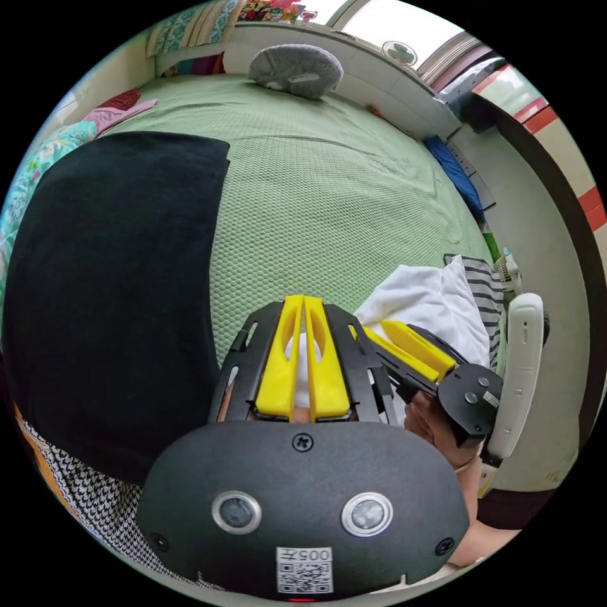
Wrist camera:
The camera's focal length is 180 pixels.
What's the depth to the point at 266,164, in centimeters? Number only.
26.6
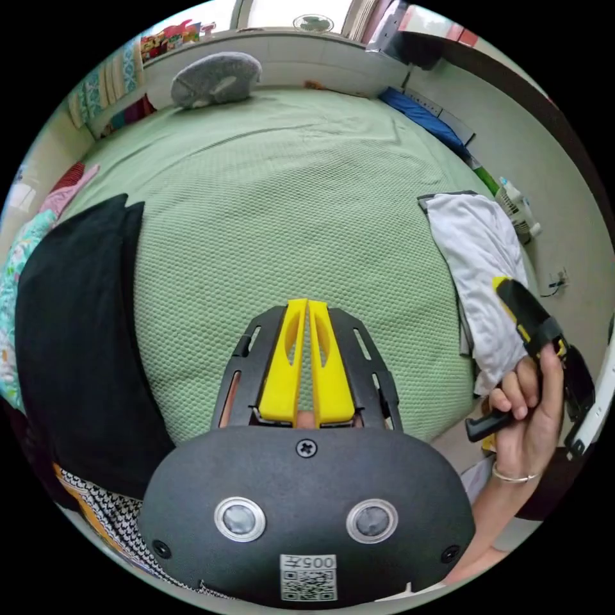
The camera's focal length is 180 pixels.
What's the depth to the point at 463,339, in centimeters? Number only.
23.9
